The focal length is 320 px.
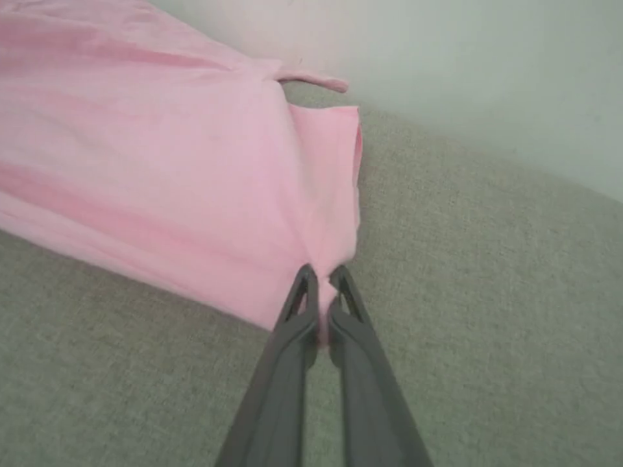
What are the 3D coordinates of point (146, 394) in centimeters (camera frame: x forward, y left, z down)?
(11.4, 6.0, 5.8)

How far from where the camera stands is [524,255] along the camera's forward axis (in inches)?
6.81

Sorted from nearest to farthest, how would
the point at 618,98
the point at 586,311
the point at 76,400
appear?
the point at 76,400 → the point at 586,311 → the point at 618,98

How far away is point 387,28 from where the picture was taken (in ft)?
1.055

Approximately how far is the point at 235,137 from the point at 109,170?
0.068 meters

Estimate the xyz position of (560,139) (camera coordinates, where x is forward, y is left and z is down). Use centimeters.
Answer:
(33.7, -26.8, -10.2)

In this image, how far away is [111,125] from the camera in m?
0.186

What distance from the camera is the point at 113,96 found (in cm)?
19.8

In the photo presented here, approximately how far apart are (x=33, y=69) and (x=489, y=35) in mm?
357

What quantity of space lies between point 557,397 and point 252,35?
41.8 cm

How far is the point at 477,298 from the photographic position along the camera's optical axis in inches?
6.00

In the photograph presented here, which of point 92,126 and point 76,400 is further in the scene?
point 92,126

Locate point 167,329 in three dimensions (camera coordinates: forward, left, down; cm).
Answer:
(13.0, 5.9, 3.9)

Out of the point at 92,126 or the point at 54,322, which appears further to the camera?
the point at 92,126

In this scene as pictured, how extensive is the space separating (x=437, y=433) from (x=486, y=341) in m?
0.048

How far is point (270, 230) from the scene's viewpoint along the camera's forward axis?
162 mm

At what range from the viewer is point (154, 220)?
0.161 meters

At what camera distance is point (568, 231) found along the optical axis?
0.190 meters

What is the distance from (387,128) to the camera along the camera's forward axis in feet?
0.797

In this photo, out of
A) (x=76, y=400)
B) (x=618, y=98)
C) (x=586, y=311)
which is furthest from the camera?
(x=618, y=98)

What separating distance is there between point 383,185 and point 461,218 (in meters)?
0.050

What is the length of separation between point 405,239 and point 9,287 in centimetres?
18.3

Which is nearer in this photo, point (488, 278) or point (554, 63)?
point (488, 278)
